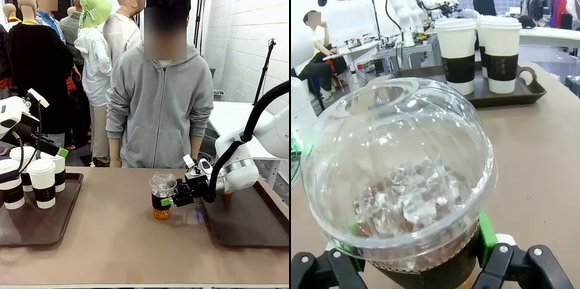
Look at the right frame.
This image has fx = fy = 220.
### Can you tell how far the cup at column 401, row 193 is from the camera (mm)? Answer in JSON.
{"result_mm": 86}

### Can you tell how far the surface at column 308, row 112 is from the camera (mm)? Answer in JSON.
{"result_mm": 644}

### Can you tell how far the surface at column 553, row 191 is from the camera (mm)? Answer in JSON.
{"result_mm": 242}

